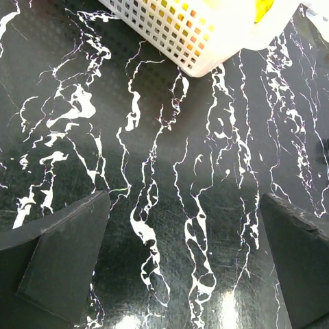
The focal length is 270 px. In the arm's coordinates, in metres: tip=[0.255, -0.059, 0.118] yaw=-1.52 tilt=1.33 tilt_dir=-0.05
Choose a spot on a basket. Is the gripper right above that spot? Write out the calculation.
Basket: at (194, 41)
Spot straight below the gripper: (135, 236)
Gap right in the picture ≈ 0.028 m
Gap up in the picture ≈ 0.197 m
Picture right, in the arm's axes = (cos(yaw), sin(yaw)) = (cos(-1.52), sin(-1.52)) = (0.051, -0.999)
Picture up, in the arm's axes = (-sin(yaw), cos(yaw)) = (0.999, 0.051)
Move = gap right × picture right + gap up × picture up = 0.028 × (0.051, -0.999) + 0.197 × (0.999, 0.051) = (0.198, -0.018) m
New position = tip + move = (0.255, -0.059) + (0.198, -0.018) = (0.453, -0.077) m
Distance to move = √(0.198² + (-0.018)²) = 0.199 m
Lined up (within 0.02 m)? 0.199 ≥ 0.02, so no
